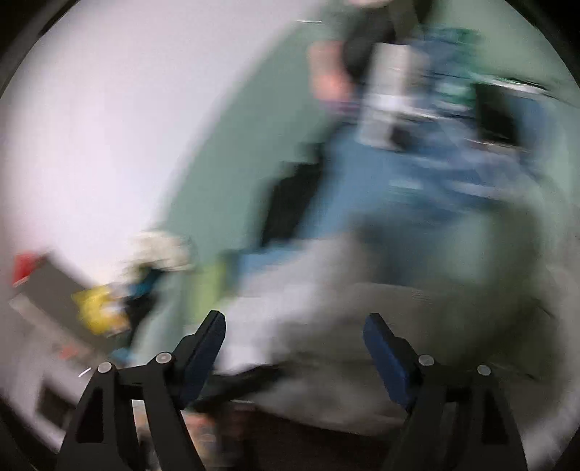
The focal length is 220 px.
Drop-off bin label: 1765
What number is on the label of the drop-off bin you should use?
The drop-off bin is labelled 1765.
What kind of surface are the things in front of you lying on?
They seem to be lying on a pale greenish surface, though it is blurry.
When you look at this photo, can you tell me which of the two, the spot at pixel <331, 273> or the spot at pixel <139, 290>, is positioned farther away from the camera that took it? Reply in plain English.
The spot at pixel <139, 290> is the more distant one.
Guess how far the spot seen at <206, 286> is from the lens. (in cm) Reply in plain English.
Maybe 79.2 centimetres.
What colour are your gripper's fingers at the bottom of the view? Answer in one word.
Black
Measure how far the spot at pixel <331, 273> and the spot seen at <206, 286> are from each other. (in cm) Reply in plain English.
I'd say 59.5 centimetres.
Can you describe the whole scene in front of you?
The view is very blurry, with two dark gripper fingers in focus at the bottom. Beyond them is a pale greenish surface with a rumpled grey and white heap, some blue patches and a few dark objects. A small yellow and red patch shows at the left.
